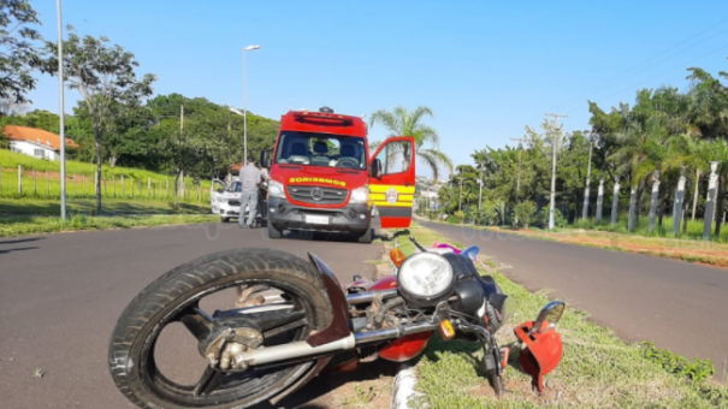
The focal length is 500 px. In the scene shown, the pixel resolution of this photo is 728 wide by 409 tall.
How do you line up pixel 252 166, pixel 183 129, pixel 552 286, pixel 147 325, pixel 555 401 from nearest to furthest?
pixel 147 325, pixel 555 401, pixel 552 286, pixel 252 166, pixel 183 129

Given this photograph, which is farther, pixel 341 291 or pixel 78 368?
pixel 78 368

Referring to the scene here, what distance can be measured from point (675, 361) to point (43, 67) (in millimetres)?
16428

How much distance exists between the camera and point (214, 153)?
2978cm

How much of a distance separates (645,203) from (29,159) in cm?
4845

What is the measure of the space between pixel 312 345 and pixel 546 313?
1.37 m

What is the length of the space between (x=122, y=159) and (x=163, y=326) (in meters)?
61.0

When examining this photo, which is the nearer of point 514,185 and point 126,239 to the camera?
point 126,239

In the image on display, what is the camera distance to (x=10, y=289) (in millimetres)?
5250

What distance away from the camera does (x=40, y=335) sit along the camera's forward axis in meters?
3.81

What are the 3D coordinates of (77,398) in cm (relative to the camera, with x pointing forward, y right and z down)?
(279, -159, 108)

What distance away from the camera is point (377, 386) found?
323 cm

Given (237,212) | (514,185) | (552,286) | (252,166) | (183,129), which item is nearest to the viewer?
(552,286)

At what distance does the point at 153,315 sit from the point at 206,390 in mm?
506

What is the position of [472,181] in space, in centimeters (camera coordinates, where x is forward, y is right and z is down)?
(6675, 1439, -312)

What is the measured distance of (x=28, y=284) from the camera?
552 centimetres

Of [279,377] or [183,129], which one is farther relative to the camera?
[183,129]

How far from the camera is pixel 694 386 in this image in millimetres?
3076

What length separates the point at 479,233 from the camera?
21.3 m

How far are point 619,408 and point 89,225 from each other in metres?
12.4

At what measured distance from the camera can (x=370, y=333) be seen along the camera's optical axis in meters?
2.55

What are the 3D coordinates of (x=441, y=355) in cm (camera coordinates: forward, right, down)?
(355, 54, 107)

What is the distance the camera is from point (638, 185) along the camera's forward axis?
30.5 metres
